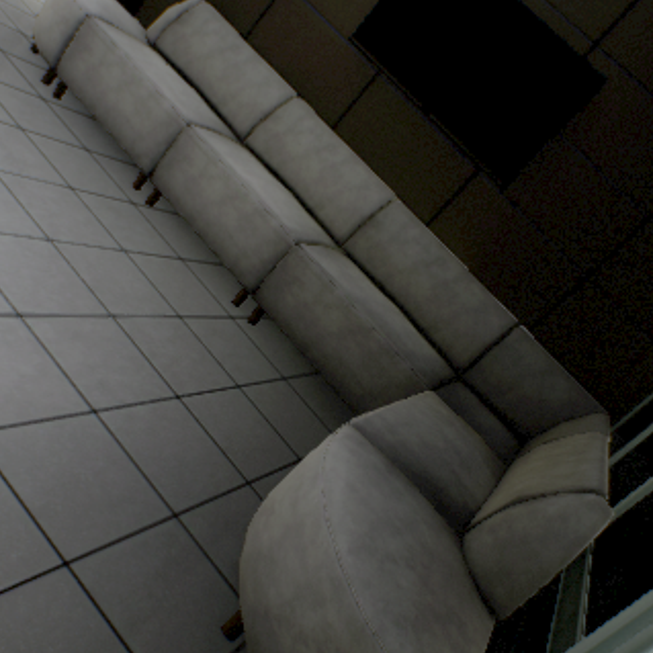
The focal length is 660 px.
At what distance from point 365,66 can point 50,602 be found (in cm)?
402

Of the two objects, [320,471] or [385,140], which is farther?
[385,140]

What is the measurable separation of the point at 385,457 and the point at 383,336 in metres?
1.40

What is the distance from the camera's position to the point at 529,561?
2.01 meters

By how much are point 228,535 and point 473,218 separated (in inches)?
110

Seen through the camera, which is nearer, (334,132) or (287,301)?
(287,301)

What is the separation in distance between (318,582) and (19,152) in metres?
3.01

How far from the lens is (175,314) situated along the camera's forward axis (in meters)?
3.53

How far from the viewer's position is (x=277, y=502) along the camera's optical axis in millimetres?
2142

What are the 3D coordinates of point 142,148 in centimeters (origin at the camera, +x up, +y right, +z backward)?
(112, -116, -438)

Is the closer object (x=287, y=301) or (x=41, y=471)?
(x=41, y=471)

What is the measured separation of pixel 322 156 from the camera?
461cm

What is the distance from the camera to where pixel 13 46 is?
16.2ft

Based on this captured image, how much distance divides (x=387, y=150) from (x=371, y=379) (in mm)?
1773

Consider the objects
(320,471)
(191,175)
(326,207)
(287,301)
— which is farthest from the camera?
(326,207)

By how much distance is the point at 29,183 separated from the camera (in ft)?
11.6

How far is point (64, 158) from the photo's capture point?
4071 millimetres

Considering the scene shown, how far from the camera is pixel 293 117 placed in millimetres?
4720

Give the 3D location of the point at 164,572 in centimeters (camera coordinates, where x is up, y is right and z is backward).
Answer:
(-80, -52, -211)

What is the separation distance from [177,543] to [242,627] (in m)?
0.38

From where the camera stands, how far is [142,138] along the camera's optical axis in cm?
437

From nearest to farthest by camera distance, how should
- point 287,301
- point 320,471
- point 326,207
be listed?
point 320,471 < point 287,301 < point 326,207

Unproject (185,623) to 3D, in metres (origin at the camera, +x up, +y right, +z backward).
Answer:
(-0.92, -0.43, -2.00)
